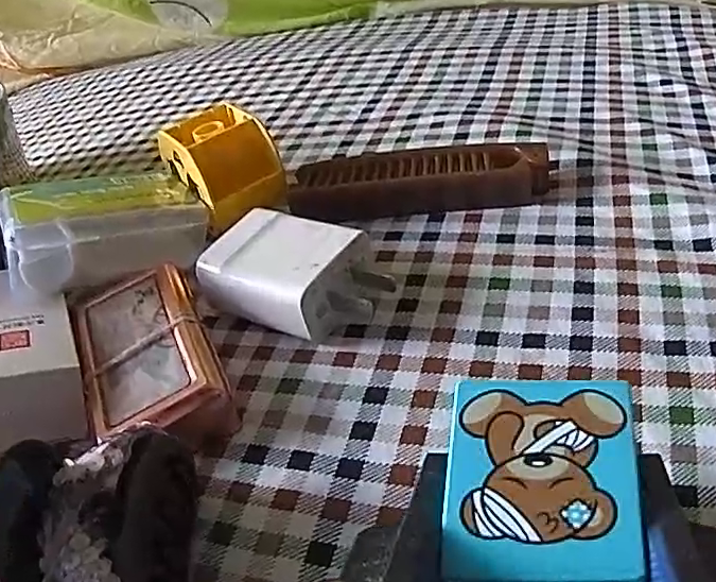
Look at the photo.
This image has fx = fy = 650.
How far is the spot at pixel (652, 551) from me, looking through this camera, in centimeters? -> 8.4 centimeters
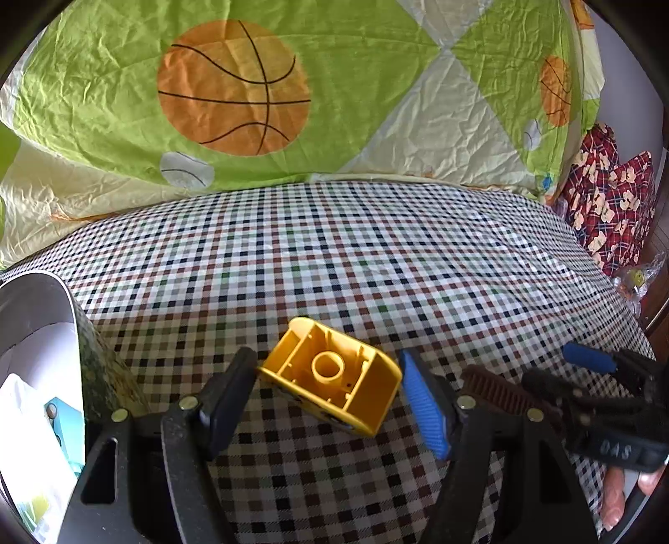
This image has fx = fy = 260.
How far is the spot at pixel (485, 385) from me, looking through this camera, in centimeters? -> 12.6 centimeters
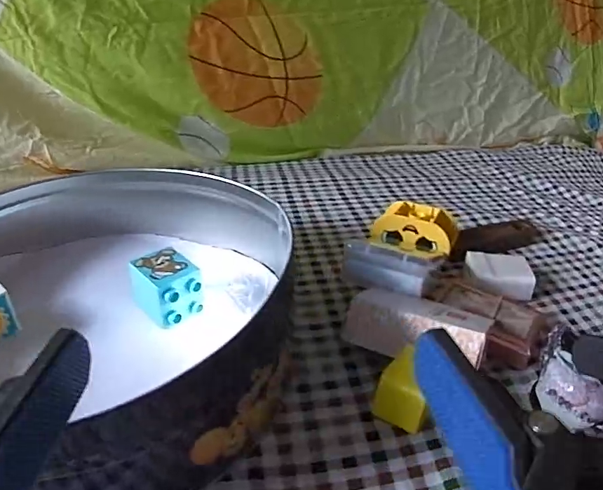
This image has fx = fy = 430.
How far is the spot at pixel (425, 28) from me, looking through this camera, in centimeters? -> 48.6 centimeters
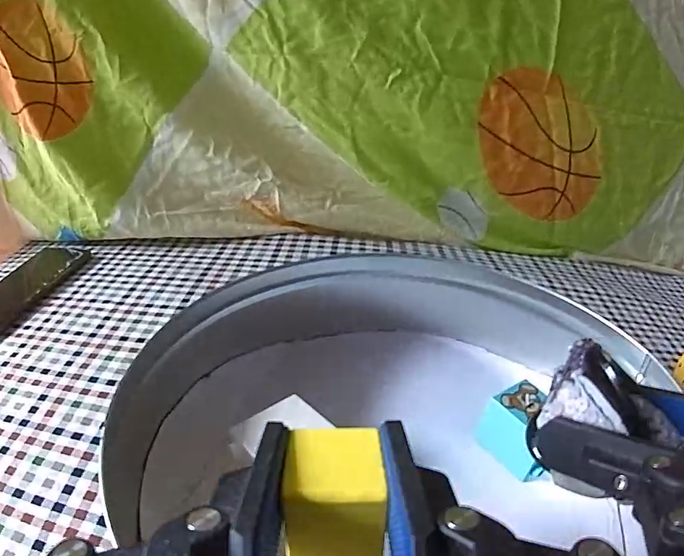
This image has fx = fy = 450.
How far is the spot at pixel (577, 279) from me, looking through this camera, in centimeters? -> 44.2 centimeters
